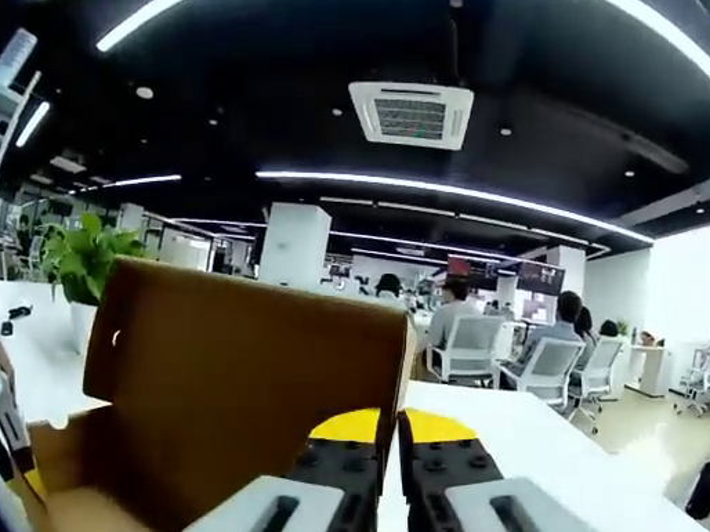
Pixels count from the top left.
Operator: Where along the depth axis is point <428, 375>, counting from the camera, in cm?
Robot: 241.4 centimetres, roughly.
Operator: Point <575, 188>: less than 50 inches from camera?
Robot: No
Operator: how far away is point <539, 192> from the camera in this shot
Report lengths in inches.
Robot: It's roughly 132.6 inches from the lens.
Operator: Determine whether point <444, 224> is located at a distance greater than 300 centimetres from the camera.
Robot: Yes
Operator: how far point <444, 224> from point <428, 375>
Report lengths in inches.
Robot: About 130.8 inches apart.
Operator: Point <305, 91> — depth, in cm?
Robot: Estimated at 236.9 centimetres.
